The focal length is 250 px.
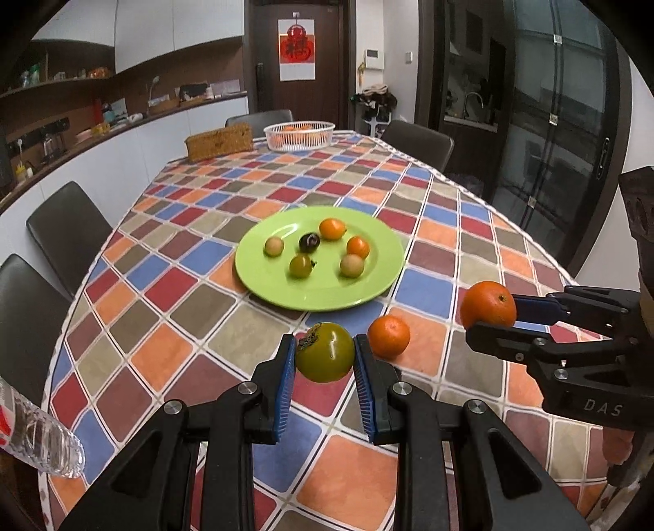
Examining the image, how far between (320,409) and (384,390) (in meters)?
0.14

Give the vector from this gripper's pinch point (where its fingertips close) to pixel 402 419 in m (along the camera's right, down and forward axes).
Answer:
(0.025, 0.010, -0.063)

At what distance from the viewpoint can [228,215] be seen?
440 mm

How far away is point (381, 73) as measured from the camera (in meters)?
1.74

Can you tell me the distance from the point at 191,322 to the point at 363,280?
0.21 meters

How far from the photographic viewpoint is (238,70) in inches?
56.12

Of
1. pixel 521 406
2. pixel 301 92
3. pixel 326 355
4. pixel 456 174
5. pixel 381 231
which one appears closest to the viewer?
pixel 326 355

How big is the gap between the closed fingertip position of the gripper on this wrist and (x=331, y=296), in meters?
0.14

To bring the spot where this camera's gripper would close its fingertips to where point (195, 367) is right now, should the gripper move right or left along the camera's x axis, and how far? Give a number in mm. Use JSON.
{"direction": "left", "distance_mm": 128}

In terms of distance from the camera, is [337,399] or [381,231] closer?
[337,399]

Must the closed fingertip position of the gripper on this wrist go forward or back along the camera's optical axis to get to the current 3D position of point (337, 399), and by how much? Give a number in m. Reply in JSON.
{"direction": "forward", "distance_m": 0.068}

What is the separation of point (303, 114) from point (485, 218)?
7.224ft

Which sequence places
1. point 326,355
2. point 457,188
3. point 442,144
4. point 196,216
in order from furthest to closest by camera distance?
point 442,144, point 457,188, point 196,216, point 326,355

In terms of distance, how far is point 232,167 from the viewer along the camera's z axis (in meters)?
0.68

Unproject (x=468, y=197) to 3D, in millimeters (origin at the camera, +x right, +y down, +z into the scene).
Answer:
(350, -194, 515)

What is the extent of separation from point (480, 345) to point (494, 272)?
0.858ft

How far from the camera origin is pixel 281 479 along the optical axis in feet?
0.48

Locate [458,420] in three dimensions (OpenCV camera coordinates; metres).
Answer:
(0.044, 0.047, 0.064)

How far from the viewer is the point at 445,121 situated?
164.2cm

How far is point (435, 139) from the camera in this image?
0.65m

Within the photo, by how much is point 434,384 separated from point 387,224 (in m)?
0.28

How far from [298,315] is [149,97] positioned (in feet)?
7.51

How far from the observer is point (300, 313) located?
0.27 meters

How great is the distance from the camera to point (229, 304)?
0.915ft

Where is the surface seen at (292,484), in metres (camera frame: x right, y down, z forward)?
(-0.024, 0.158, 0.143)

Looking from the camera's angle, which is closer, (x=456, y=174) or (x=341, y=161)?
(x=341, y=161)

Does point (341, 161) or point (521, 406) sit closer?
point (521, 406)
